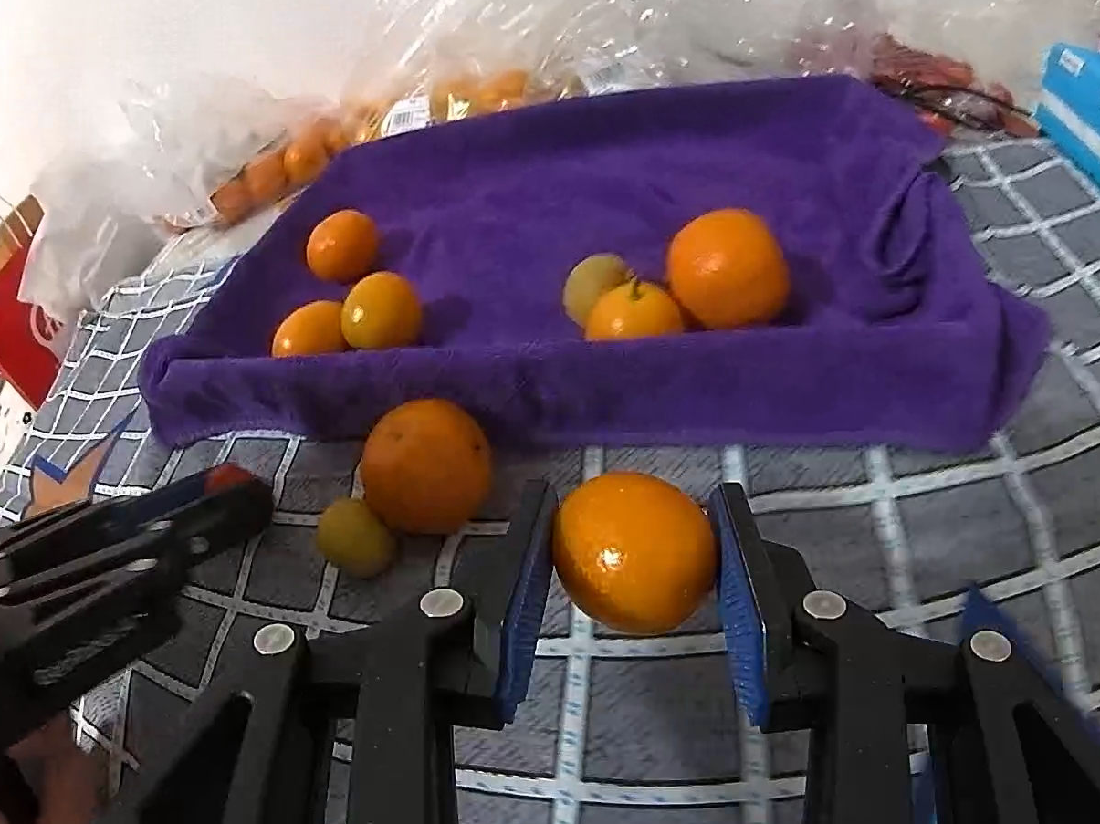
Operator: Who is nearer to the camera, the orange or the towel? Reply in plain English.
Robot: The orange, it seems.
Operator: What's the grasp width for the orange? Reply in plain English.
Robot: It's about 3.4 cm across.
